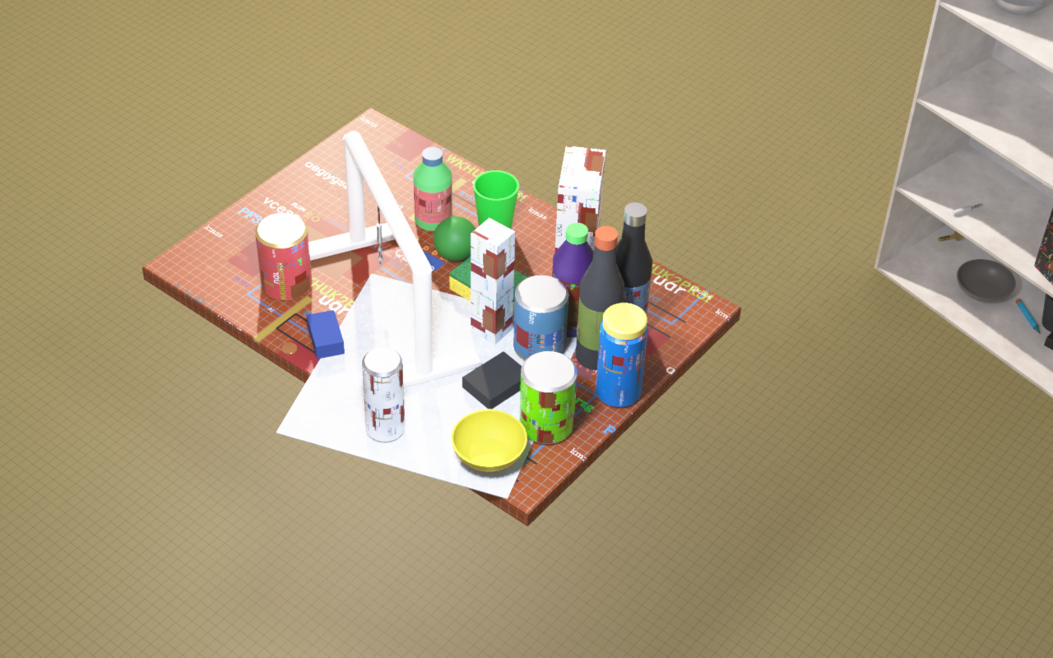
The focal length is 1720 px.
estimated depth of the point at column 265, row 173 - 4.03 metres
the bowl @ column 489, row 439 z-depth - 2.31 metres
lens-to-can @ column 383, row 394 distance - 2.23 metres
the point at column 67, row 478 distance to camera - 3.36 metres
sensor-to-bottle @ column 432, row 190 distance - 2.55 metres
